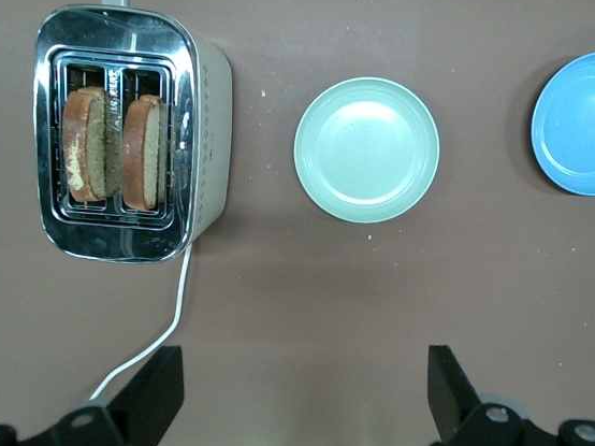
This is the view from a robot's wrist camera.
Centering the tool tip on the mint-green plate located at (366, 144) calls for a sideways translation of 5.6 cm right.
Along its own axes, the gripper should go toward the slice located at (144, 121) by 15.4 cm left and 11.0 cm up.
Moving straight along its axis, the tool tip reaches the level of the slice located at (144, 121) after 20.6 cm.
For the arm to point straight at the mint-green plate located at (366, 144), its up/down shift in the gripper's own frame is 9.8 cm up.
The gripper's remaining advance to be level with the mint-green plate located at (366, 144) is 42.7 cm.
